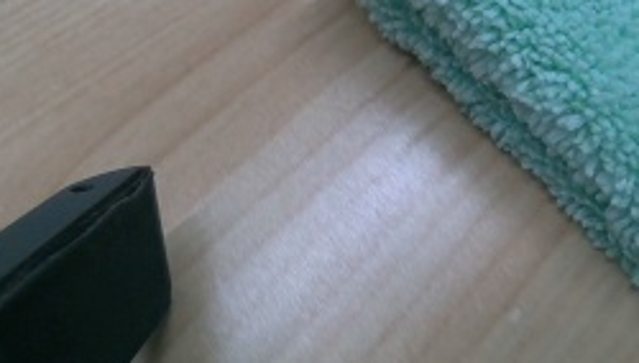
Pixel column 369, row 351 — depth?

The depth is 0.093 meters.

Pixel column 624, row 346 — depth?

The depth is 0.089 meters.

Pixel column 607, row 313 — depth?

The depth is 0.091 meters.

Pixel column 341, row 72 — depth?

The depth is 0.115 meters.

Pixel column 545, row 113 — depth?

The depth is 0.083 meters.

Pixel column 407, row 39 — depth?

The depth is 0.111 meters.

